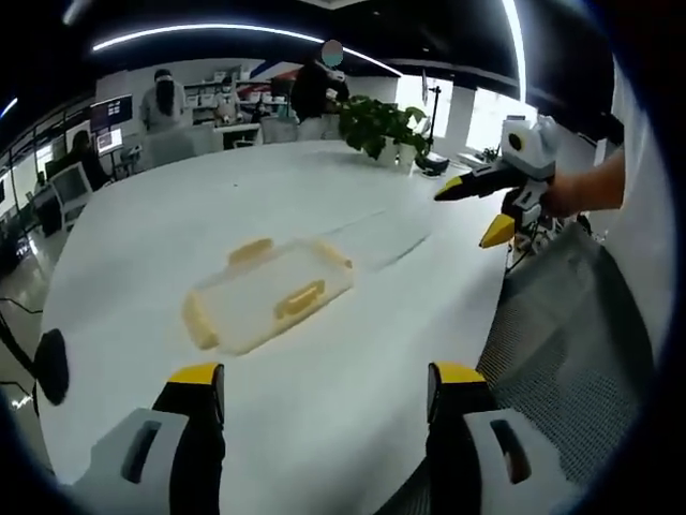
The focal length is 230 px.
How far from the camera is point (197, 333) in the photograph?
187 millimetres

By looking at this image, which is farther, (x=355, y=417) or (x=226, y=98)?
(x=226, y=98)

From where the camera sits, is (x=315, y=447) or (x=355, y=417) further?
(x=355, y=417)

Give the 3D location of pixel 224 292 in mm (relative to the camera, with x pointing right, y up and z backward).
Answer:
(-131, -37, -237)

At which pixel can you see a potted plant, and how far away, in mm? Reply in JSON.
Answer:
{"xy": [381, 128], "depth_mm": 730}

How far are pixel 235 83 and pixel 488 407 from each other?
5531 millimetres

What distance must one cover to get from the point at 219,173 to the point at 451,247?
2.241 feet

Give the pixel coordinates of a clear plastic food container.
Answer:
(270, 294)

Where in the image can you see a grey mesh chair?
(567, 333)

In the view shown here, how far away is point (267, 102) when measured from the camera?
12.220 feet

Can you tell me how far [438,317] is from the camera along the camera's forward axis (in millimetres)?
243

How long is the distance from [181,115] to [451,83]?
555.0cm

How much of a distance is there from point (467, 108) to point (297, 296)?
593.4 cm

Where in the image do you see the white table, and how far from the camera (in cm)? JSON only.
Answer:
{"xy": [150, 225], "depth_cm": 33.6}

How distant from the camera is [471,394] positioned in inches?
2.74

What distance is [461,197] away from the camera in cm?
28.1

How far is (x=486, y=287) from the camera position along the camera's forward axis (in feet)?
0.970

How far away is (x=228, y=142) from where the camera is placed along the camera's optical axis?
9.053 ft

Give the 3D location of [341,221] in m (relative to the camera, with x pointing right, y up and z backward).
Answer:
(0.005, 0.068, -0.402)

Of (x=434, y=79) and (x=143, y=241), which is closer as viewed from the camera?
(x=143, y=241)

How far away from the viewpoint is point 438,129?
443.2cm
